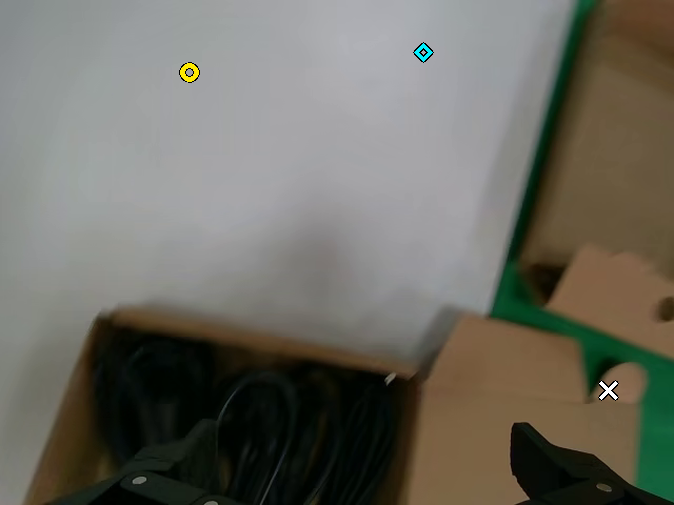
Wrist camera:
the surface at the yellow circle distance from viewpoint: 276 millimetres
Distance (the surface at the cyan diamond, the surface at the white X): 305 millimetres
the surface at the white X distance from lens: 327 millimetres
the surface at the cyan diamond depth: 317 millimetres
